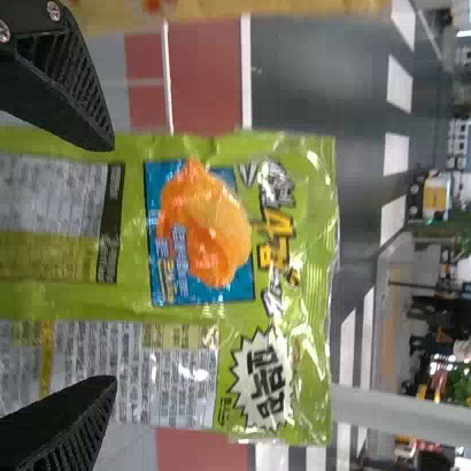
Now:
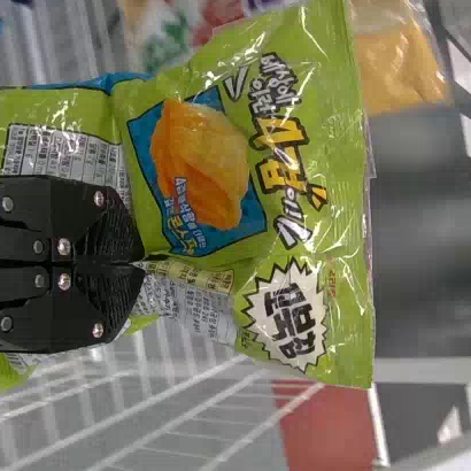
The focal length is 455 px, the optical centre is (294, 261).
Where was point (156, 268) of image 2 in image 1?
moved
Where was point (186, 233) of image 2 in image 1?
moved
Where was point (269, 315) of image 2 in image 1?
moved
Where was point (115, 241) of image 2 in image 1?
moved
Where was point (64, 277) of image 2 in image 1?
moved
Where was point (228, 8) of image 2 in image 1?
out of view
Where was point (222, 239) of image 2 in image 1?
moved
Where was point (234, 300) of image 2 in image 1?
moved
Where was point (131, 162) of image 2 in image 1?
moved
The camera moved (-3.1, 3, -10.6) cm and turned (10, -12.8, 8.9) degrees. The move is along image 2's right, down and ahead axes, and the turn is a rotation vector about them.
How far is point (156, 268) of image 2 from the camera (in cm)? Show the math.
Match in image 1: it moved, so can't triangulate
Depth by eye: about 18.9 cm
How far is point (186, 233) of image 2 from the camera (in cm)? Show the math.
Match in image 1: it moved, so can't triangulate
Depth by eye: about 18.8 cm
